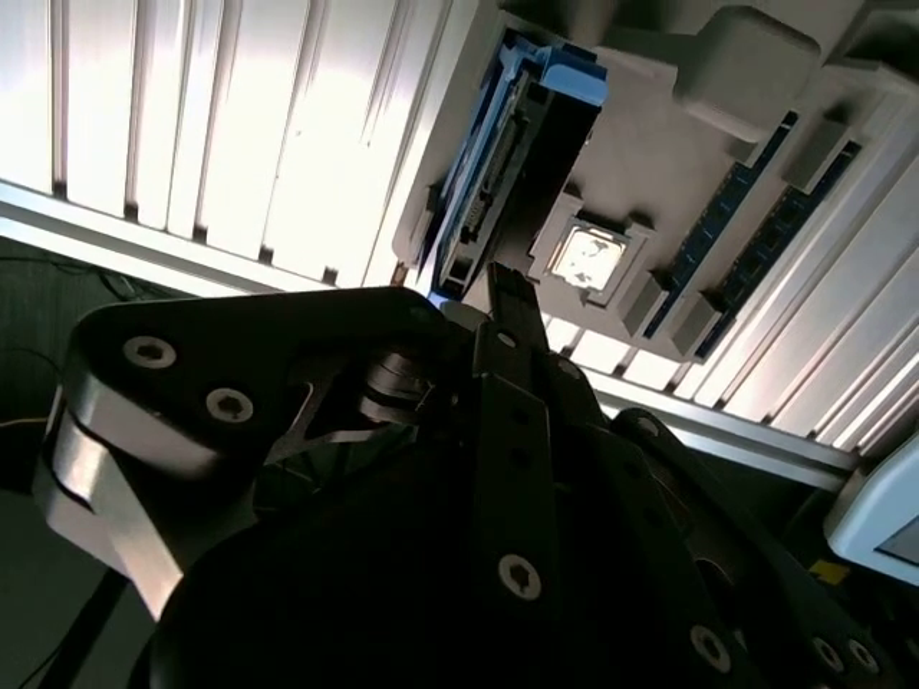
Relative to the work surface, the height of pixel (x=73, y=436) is 0.26 meters.
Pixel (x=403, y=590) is 0.28 meters above the work surface.
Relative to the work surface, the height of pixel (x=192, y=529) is 0.27 meters.
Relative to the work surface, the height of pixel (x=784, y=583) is 0.26 meters.
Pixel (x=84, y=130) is 0.00 meters above the work surface.
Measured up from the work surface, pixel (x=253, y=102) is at 0.00 meters.
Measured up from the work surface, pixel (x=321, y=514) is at 0.27 meters.
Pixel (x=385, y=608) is 0.28 meters above the work surface.
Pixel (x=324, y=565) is 0.28 meters above the work surface.
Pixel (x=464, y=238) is 0.16 meters above the work surface.
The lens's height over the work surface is 0.32 meters.
